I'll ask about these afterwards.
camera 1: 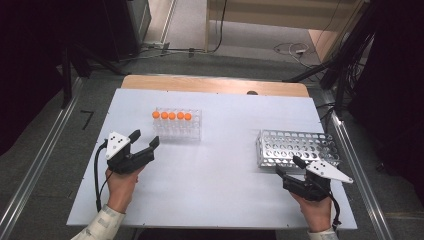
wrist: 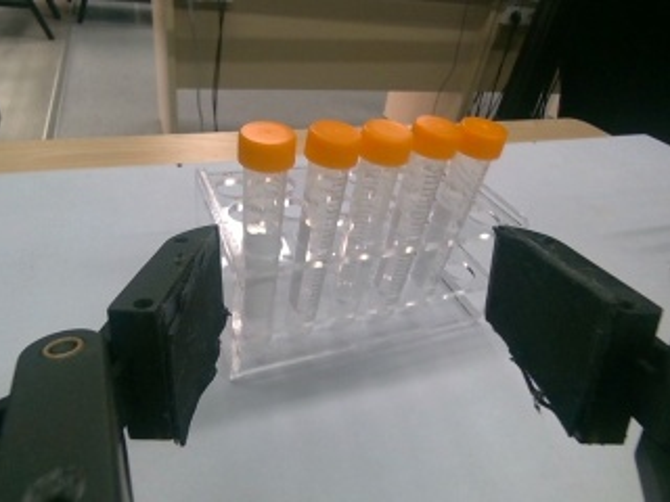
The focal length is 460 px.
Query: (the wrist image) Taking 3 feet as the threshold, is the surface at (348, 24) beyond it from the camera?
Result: yes
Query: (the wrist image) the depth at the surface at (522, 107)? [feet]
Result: 5.0 feet
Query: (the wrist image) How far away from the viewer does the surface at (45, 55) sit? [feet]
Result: 8.0 feet
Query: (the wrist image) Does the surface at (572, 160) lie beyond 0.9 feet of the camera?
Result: yes
